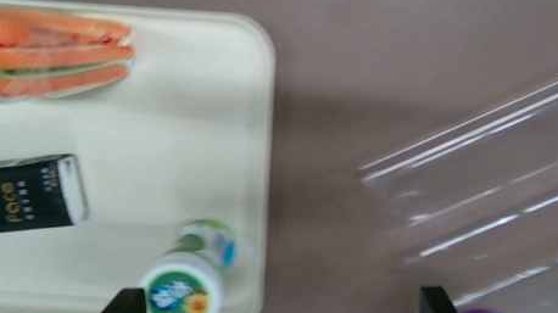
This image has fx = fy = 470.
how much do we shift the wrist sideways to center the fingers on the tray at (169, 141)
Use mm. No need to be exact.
Maybe 112 mm to the left.
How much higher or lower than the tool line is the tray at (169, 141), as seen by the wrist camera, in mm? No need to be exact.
A correction of 15 mm up.
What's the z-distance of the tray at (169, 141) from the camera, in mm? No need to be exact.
Estimated at 383 mm.
